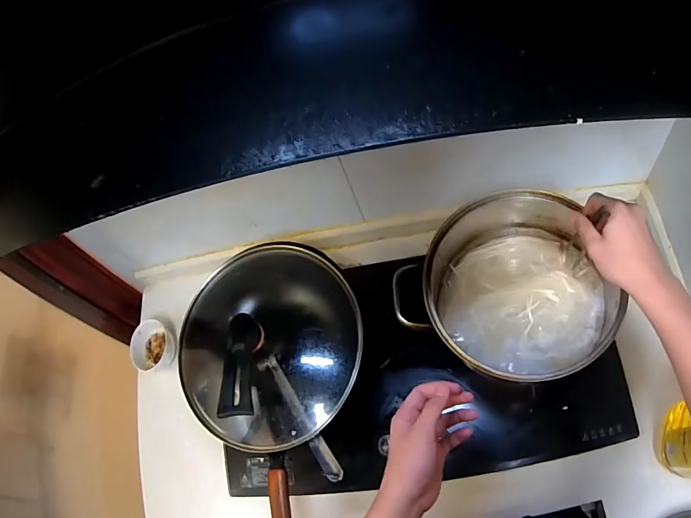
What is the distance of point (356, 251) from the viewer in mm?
921

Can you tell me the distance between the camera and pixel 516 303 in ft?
2.069

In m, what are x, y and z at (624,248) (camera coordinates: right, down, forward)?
(0.276, -0.013, 0.381)

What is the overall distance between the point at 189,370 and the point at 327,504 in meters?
0.349

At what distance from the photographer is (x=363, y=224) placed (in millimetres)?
891

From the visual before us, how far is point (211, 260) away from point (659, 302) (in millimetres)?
858

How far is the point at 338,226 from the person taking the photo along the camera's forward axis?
0.892m

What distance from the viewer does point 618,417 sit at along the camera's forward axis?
0.628m

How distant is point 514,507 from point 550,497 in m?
0.068

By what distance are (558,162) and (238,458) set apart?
86.1 cm

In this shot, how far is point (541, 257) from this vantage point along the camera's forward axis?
650mm

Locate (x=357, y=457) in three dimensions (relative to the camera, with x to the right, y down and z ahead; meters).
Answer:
(0.004, 0.349, 0.739)

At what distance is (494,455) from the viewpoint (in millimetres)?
668

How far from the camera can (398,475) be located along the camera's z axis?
15.45 inches

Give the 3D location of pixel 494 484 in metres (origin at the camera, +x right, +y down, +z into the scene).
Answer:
(0.228, 0.383, 0.647)

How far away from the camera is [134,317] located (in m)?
0.968

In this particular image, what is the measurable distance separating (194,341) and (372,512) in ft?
1.522

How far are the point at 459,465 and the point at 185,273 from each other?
0.716 meters

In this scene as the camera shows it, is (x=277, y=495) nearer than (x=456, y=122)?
No
